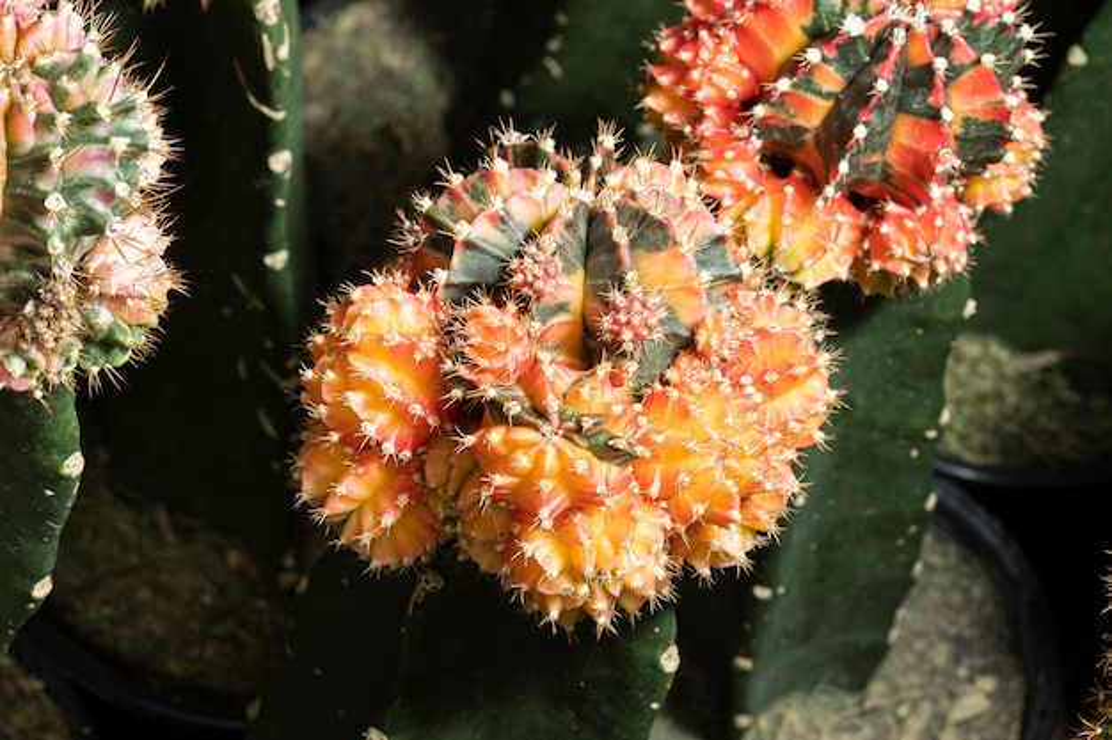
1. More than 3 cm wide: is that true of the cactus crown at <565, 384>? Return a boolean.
True
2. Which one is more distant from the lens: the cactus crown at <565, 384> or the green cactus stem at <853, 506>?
The green cactus stem.
